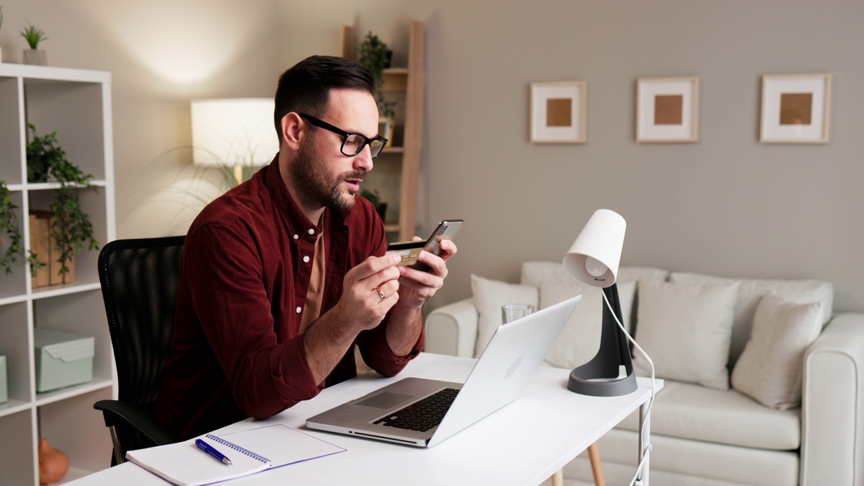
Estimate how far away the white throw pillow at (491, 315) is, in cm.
353.1
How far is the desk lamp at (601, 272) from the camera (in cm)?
164.0
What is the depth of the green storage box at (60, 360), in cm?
285.5
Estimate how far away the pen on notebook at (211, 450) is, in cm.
127.4
